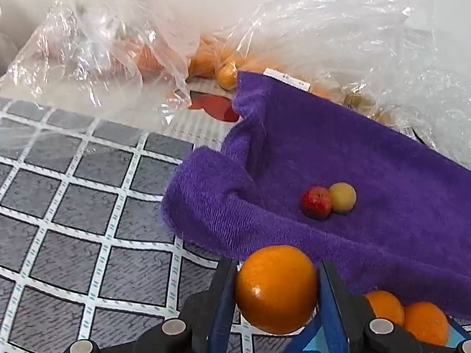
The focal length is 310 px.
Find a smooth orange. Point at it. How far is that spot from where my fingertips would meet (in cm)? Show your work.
Where the fingertips would meet: at (275, 269), depth ≈ 13.1 cm
Smooth orange: at (275, 288), depth ≈ 10.2 cm
Forward = object depth − fingertip depth = 10.2 − 13.1 = -2.9 cm
Right of the fingertips ≈ 0.0 cm
Down from the fingertips ≈ -0.1 cm
Distance = √(forward² + right² + down²) = √((-2.9)² + 0.0² + (-0.1)²) = 2.9 cm
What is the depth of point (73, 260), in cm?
14.0
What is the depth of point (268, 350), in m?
0.15
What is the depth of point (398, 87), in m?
0.40
